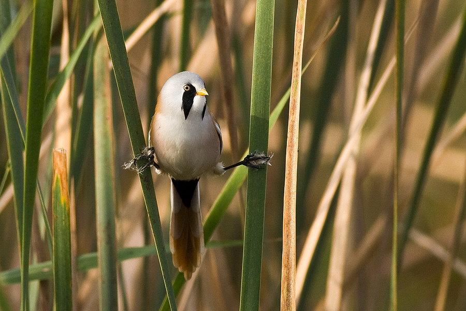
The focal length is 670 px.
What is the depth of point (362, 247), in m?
0.648
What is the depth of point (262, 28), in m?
0.380
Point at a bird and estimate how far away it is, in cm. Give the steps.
Pixel: (186, 160)
Edge pixels: (183, 71), (187, 279)
Span in pixels = √((187 - 183)² + (279 - 71)²) = 208 px
True span ≈ 14.5 cm
Distance = focal length × true span / span in pixels = 670 × 14.5 / 208 = 46.7 cm
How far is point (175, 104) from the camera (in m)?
0.453
